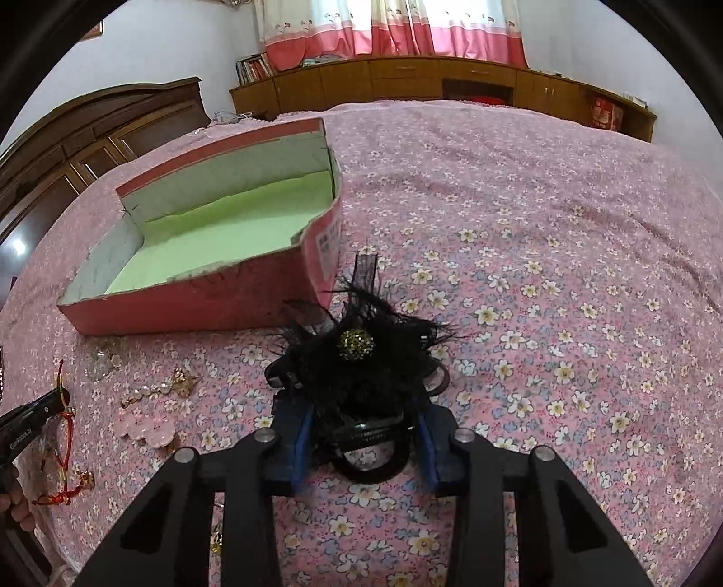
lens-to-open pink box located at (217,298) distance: 5.2 inches
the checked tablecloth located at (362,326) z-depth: Checked tablecloth not found
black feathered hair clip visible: Yes
